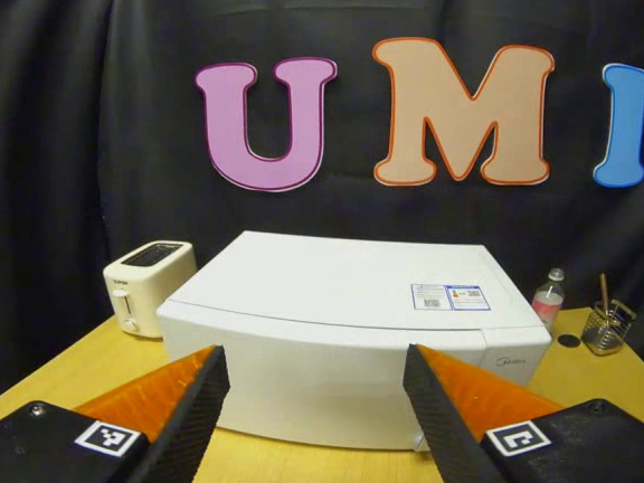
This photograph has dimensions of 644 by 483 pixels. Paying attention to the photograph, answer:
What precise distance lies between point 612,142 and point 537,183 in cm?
19.9

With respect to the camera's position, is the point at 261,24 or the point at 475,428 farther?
the point at 261,24

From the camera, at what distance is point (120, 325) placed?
0.616 meters

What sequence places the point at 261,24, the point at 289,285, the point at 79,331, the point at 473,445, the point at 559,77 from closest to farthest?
1. the point at 473,445
2. the point at 289,285
3. the point at 559,77
4. the point at 261,24
5. the point at 79,331

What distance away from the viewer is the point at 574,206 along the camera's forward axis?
0.576m

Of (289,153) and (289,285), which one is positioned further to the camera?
(289,153)

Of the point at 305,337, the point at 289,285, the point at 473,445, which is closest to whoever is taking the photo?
the point at 473,445

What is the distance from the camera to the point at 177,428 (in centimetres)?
9.1

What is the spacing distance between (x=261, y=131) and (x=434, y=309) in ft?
1.735

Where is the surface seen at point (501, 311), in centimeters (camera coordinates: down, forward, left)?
(8.6, 32.5, -18.0)

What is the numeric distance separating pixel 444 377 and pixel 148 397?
112 millimetres

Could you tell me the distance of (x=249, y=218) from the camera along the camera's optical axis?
75.4cm

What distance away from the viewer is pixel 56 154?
647mm

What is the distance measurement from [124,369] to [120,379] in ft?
0.098

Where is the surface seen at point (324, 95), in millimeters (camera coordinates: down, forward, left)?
(-303, 606, -6)

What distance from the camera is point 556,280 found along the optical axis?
1.631 ft

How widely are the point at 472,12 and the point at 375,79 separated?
0.257m

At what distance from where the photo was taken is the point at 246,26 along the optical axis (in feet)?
1.991

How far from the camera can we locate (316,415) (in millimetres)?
346

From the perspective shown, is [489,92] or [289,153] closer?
[489,92]

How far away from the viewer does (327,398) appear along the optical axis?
33.1 cm

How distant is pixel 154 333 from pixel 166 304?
0.362m

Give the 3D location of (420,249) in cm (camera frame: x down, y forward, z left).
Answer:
(1.6, 48.2, -13.7)
